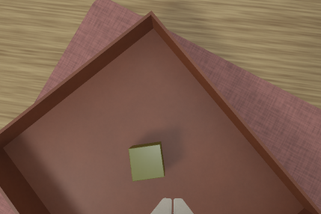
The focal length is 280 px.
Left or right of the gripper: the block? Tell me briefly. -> Looks like left.
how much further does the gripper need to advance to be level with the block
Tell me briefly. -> Still 4.3 inches.
